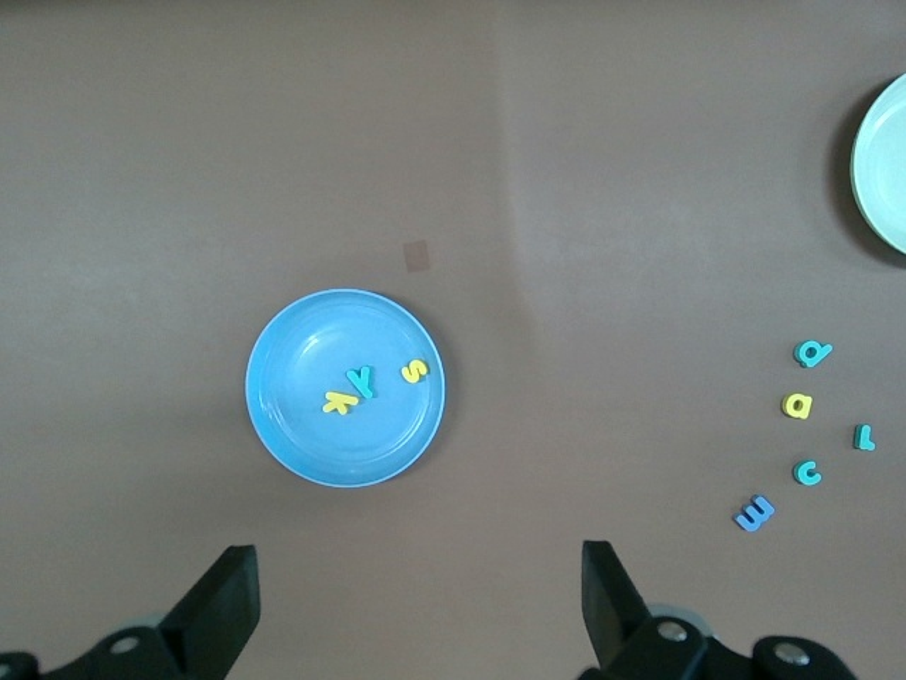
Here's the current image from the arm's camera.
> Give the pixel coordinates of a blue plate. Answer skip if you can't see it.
x=306, y=439
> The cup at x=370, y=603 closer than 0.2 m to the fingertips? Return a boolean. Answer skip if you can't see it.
skip
